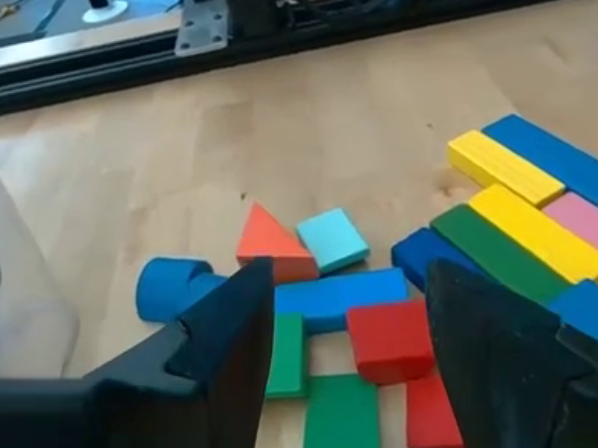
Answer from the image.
[request] Which is the closer of the long green block at (341, 433) and the short blue block at (321, 297) to the gripper's fingertips?
[reply] The long green block.
[request] is the yellow block at (552, 243) sitting to the right of the fingers? True or false?
[reply] True.
[request] To land on the long green block at (341, 433), should the yellow block at (552, 243) move up or down on screen?
[reply] Down.
